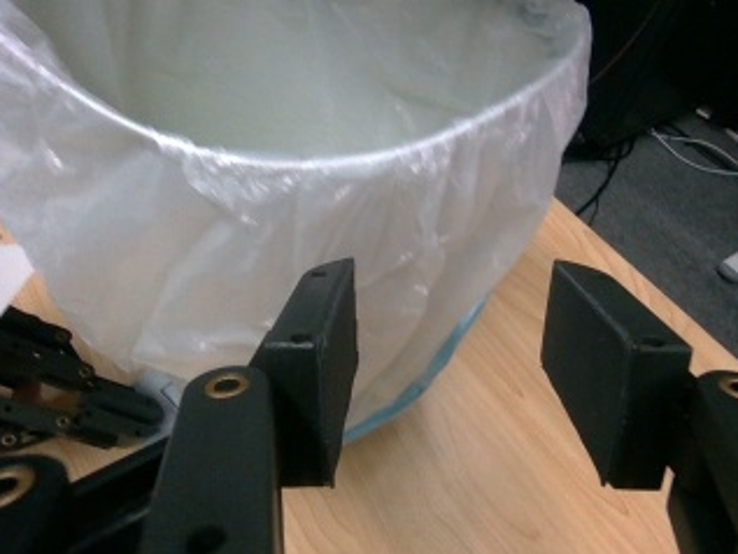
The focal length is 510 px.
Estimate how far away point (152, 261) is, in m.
0.14
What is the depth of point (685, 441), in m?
0.07
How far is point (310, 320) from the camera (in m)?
0.08
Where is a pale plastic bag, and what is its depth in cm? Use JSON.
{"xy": [178, 87], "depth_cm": 26.7}
